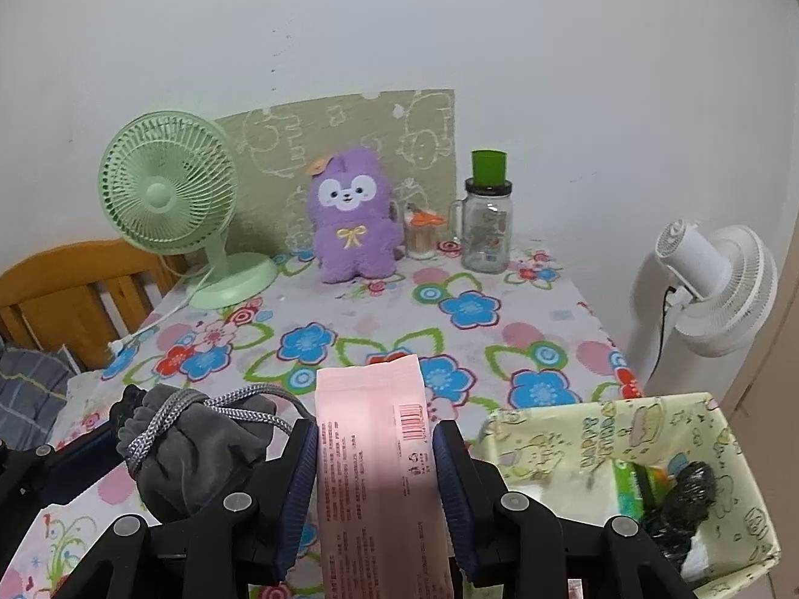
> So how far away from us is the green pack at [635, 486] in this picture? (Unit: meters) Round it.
0.21
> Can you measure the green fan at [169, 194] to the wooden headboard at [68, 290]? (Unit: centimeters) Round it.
60
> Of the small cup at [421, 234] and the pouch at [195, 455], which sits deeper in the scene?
small cup
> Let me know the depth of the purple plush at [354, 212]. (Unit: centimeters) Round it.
54
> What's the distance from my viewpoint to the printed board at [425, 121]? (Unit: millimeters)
555
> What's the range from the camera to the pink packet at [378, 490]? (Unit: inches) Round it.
4
